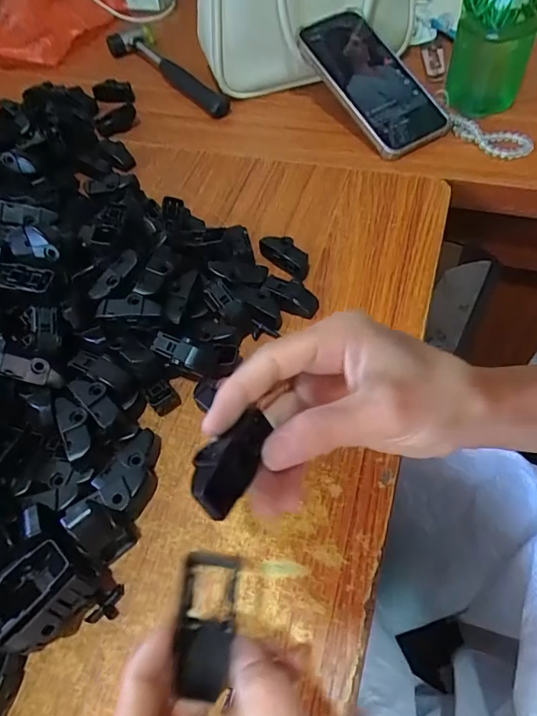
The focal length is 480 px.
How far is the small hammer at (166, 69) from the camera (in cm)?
58.9
